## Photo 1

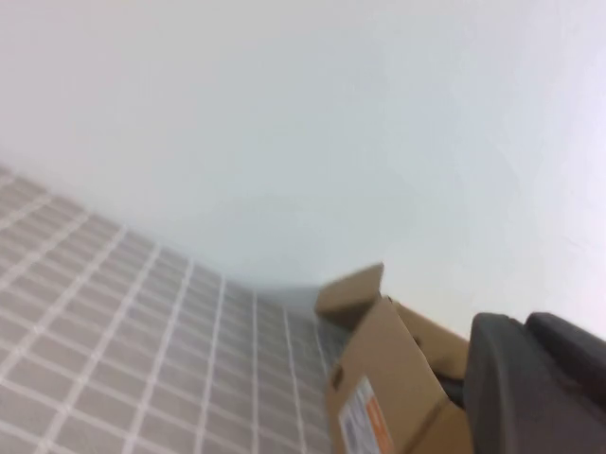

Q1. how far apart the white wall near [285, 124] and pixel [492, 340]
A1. Roughly 63.2cm.

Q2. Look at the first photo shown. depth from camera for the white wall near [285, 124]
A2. Roughly 70.8cm from the viewpoint.

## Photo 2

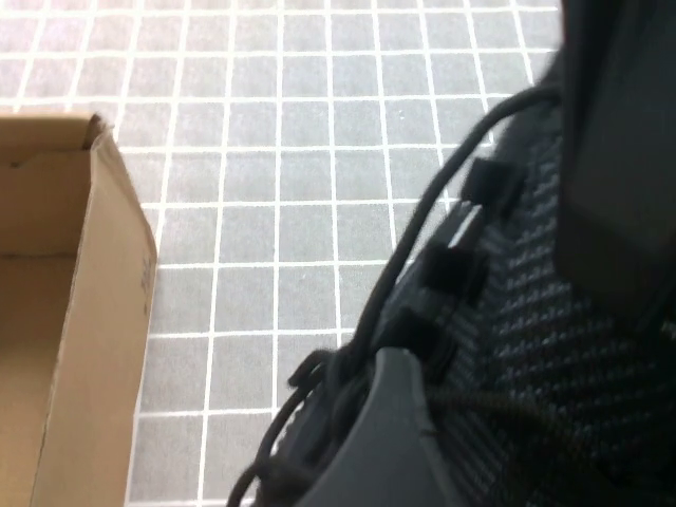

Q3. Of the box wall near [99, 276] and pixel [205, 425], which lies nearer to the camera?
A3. Going with the box wall near [99, 276].

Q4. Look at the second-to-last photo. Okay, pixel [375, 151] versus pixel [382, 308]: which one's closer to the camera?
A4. Pixel [382, 308], it seems.

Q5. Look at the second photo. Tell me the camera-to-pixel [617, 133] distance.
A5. Somewhere near 9.8cm.

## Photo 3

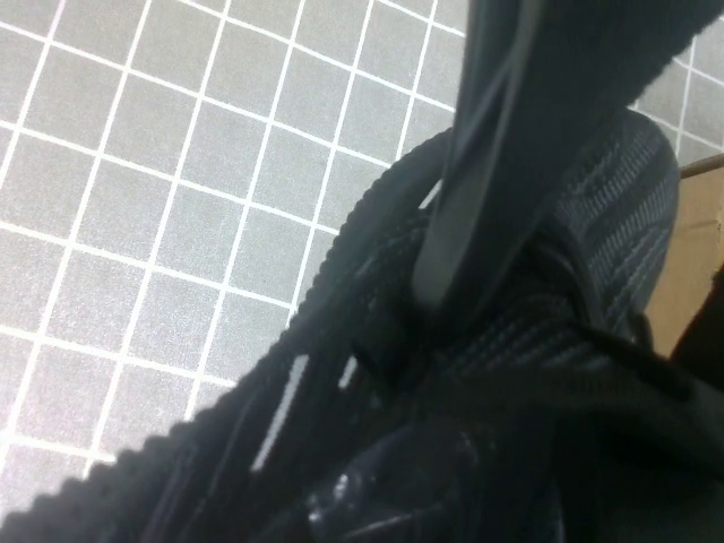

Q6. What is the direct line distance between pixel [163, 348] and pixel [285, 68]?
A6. ~17.1cm

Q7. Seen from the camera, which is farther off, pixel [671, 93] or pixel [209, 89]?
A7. Pixel [671, 93] lies farther out.

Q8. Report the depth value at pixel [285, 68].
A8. Roughly 38.8cm from the viewpoint.

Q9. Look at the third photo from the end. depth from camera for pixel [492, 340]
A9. Pixel [492, 340] sits about 9.8cm away.

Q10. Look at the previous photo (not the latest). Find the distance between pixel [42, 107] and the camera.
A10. That's 48.2cm.

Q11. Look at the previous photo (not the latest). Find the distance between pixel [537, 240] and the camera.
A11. It's 12.2cm away.

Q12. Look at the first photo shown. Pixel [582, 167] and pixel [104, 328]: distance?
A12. Roughly 61.4cm in a straight line.

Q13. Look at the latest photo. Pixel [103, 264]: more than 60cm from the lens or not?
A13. no

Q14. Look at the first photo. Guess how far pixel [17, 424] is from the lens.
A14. It's about 35.3cm away.

